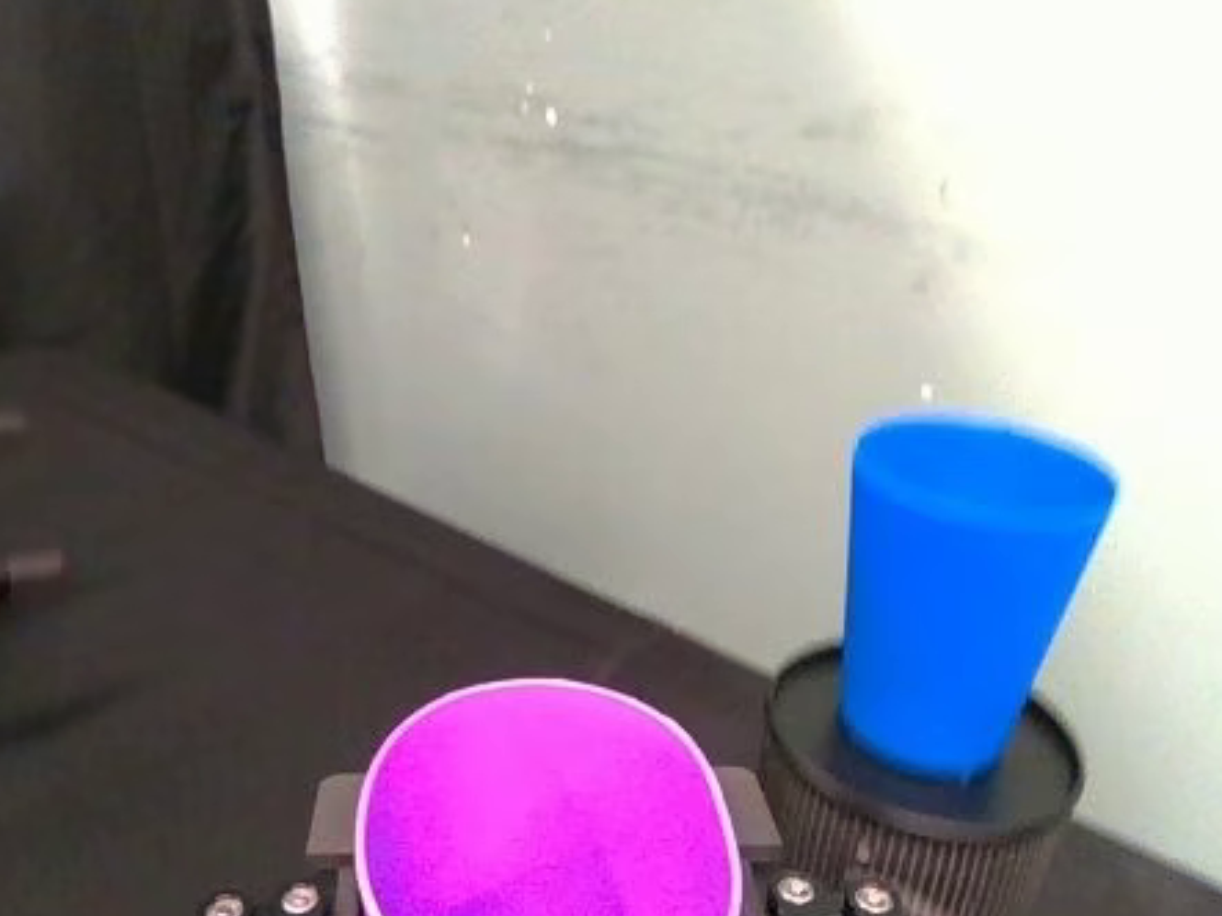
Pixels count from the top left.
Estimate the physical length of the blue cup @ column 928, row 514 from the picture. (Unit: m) 0.098 metres
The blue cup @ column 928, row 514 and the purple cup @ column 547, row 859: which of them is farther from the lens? the blue cup
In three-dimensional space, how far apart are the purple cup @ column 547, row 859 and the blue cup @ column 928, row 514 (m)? 0.139 metres
